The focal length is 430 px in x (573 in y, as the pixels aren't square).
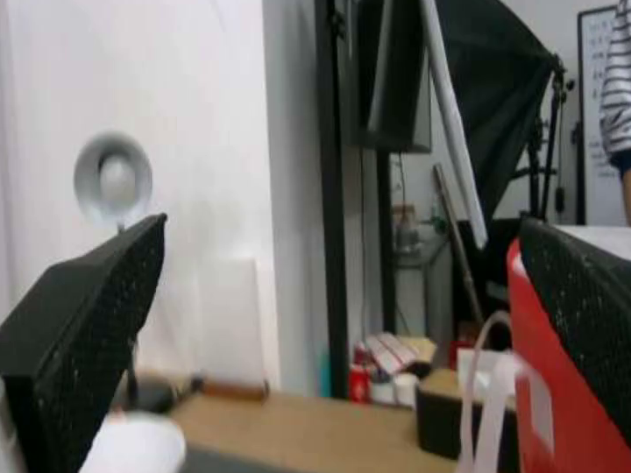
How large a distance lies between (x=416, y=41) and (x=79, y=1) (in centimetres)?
99.2

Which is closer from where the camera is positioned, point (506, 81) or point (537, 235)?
point (537, 235)

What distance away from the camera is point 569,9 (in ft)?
7.608

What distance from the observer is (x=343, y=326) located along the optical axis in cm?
103.7

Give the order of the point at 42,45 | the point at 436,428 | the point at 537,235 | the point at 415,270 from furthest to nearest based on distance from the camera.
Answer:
the point at 415,270
the point at 42,45
the point at 436,428
the point at 537,235

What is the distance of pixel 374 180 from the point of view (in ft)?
4.580

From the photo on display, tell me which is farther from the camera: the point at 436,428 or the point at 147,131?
the point at 147,131

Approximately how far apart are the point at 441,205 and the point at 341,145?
6.144ft

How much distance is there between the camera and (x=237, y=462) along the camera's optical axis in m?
0.700

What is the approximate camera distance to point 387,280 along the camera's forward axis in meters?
1.496

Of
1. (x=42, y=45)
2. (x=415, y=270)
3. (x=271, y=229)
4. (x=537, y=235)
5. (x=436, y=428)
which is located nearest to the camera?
(x=537, y=235)

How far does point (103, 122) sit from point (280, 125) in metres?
0.485

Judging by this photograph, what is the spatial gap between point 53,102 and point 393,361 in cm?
114.0

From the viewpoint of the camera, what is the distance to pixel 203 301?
0.934 m

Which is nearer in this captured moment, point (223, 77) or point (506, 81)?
point (223, 77)

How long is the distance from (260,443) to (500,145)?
0.954m

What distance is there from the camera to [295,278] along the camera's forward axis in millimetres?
1008

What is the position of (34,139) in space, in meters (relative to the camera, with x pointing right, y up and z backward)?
(-0.802, 0.207, -1.178)

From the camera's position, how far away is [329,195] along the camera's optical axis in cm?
100.2

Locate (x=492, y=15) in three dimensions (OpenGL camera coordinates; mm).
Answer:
(533, 502, -1272)

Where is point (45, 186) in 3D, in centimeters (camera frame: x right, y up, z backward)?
(-76.8, 10.7, -117.9)

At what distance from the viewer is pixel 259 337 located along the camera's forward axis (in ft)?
2.934

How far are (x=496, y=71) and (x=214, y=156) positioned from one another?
87.1 centimetres
